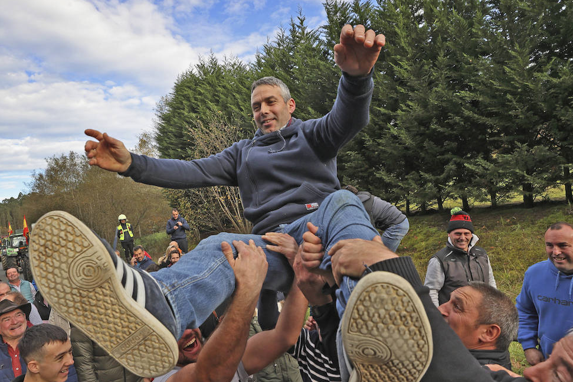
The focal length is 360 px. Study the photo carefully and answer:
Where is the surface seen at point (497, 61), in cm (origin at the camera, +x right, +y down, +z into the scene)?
(490, -302, 897)

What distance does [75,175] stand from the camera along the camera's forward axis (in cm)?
2583

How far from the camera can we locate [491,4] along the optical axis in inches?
379

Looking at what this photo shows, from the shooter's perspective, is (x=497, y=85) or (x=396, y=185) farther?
(x=396, y=185)

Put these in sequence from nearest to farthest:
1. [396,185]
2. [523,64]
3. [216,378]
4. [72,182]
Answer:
[216,378], [523,64], [396,185], [72,182]

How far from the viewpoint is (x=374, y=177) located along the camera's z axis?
1138 cm

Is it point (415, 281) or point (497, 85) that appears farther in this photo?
point (497, 85)

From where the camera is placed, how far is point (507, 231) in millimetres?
8837

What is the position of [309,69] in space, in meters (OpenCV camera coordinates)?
(0.74, -4.08, 12.53)

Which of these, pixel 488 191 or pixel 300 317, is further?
pixel 488 191

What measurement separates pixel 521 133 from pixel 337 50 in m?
9.06

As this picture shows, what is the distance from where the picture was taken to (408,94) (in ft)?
33.8

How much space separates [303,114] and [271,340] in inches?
452

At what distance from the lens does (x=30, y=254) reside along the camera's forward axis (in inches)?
46.3

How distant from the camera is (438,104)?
9672mm

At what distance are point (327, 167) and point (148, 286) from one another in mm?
1339

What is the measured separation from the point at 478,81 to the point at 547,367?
9.29 meters

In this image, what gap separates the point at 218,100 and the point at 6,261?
13.0 meters

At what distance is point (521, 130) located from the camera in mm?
9011

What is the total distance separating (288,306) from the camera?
222 cm

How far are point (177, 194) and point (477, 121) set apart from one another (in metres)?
14.8

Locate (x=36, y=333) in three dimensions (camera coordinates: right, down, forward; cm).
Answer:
(-172, 98, 238)

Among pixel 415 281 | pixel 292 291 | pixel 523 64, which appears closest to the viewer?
pixel 415 281
